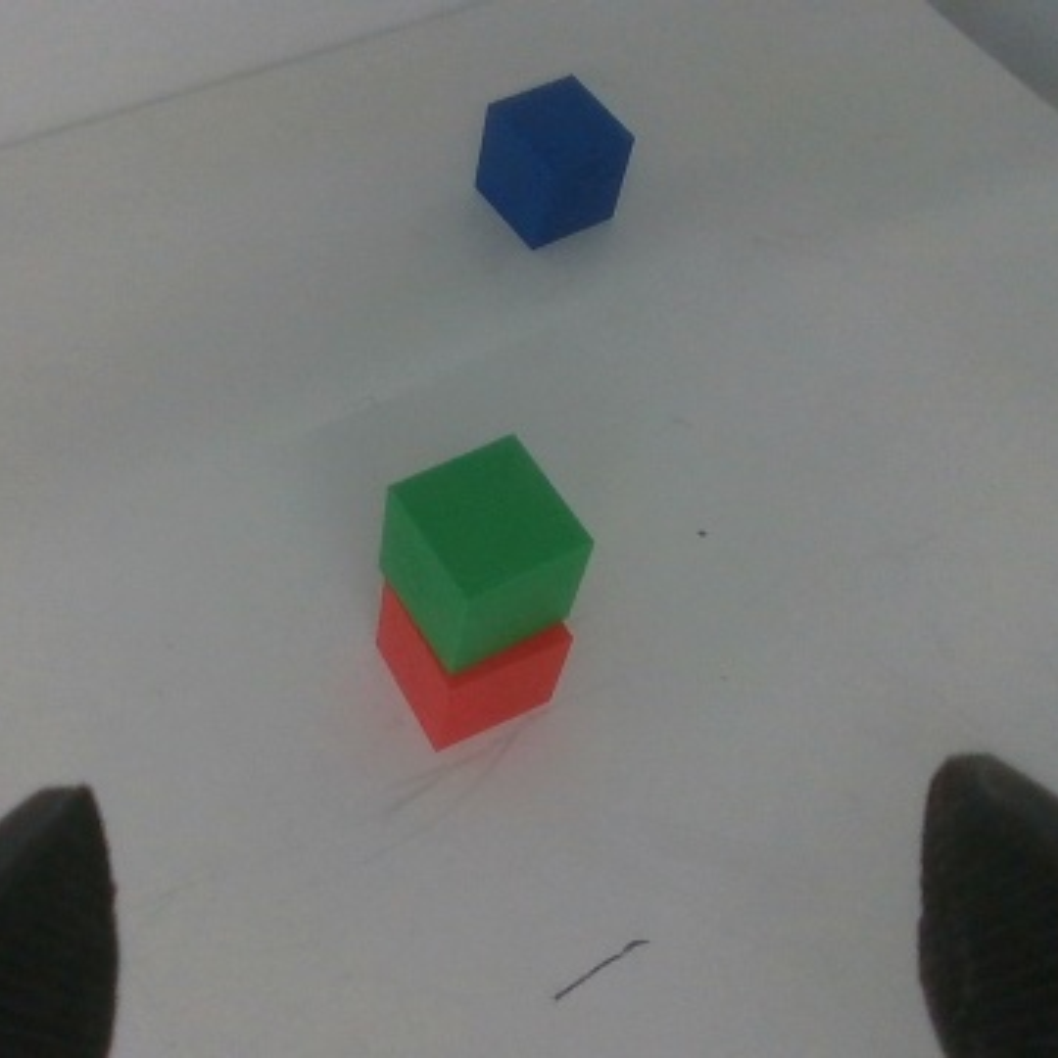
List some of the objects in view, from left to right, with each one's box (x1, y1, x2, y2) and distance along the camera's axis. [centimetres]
red cube: [376, 585, 573, 749]; 47.9 cm
green cube: [379, 435, 594, 673]; 43.5 cm
blue cube: [476, 76, 635, 250]; 61.2 cm

